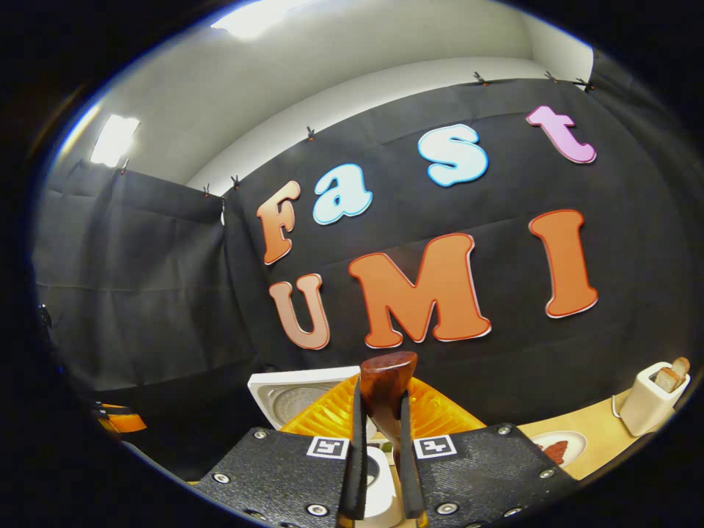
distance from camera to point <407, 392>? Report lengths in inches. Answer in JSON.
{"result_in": 4.1}
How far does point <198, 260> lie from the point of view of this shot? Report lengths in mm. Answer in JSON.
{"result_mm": 941}
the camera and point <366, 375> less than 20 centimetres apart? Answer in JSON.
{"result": true}
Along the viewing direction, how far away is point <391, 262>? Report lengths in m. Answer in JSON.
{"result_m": 0.652}
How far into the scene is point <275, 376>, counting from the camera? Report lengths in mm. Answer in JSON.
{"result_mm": 395}
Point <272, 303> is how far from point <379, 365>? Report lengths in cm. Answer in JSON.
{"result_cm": 95.3}
